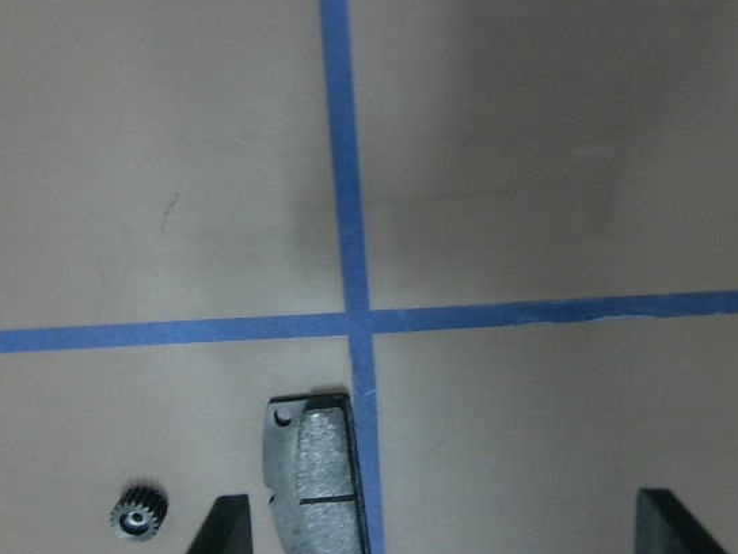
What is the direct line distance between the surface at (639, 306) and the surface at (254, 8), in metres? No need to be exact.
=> 0.19 m
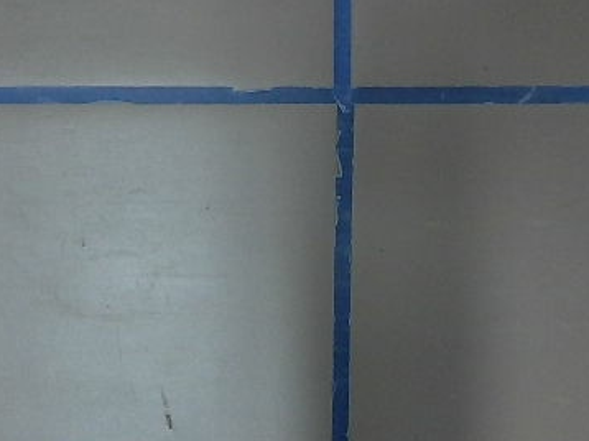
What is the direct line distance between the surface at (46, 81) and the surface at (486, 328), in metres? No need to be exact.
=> 0.29 m
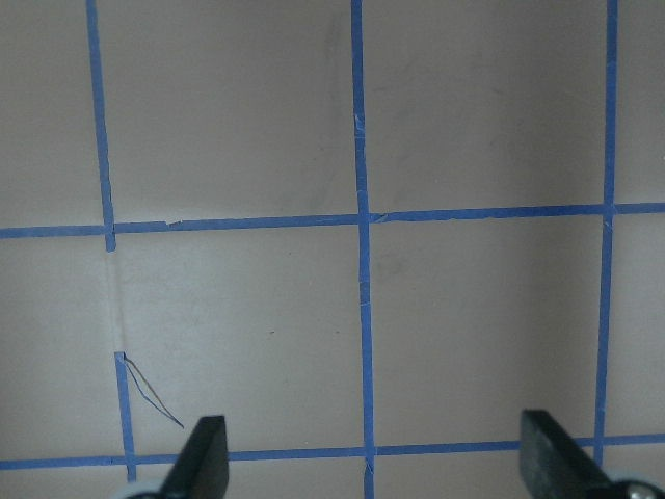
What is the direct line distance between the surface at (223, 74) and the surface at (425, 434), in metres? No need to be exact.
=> 0.41 m
